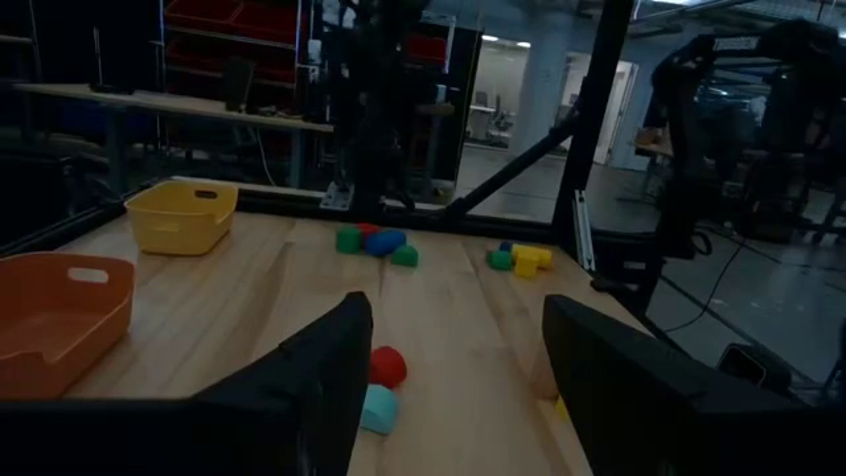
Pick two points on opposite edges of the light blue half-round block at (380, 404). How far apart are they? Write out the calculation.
Physical size: about 3.1 cm
Edge pixels: (375, 431), (384, 388)
Size in pixels = sqrt((384 - 375)^2 + (431 - 388)^2) = 44 px
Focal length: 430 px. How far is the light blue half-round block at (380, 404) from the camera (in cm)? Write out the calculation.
Distance = focal length * physical size / size in pixels = 430 * 3.1 / 44 = 30.3 cm
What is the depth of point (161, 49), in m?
3.258
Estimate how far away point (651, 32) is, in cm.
385.0
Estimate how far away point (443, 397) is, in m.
0.361
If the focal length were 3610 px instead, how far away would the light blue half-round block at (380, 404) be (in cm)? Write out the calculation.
Distance = focal length * physical size / size in pixels = 3610 * 3.1 / 44 = 254.3 cm
